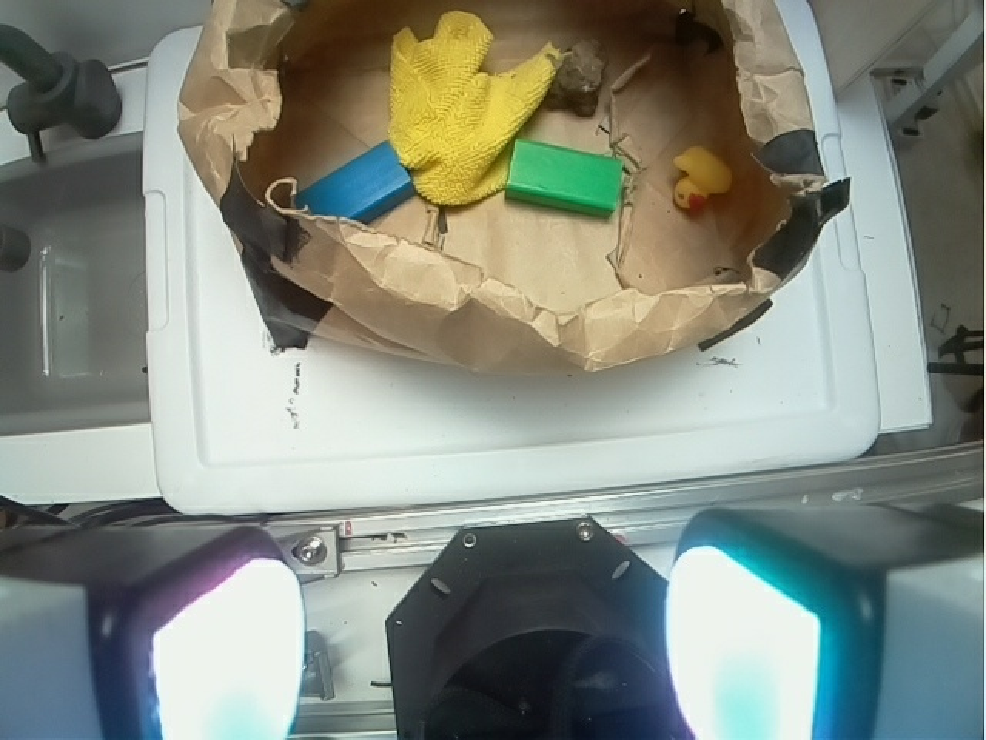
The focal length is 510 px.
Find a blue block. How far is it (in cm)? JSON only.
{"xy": [356, 184], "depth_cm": 27.3}
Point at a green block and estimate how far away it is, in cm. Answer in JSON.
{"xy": [564, 176], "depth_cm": 27.2}
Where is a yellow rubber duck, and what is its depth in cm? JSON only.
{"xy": [700, 176], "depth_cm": 26.5}
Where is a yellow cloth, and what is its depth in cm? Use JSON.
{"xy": [456, 102], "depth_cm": 25.8}
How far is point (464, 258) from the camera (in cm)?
28.3
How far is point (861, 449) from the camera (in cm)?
27.8
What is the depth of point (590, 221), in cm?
28.5
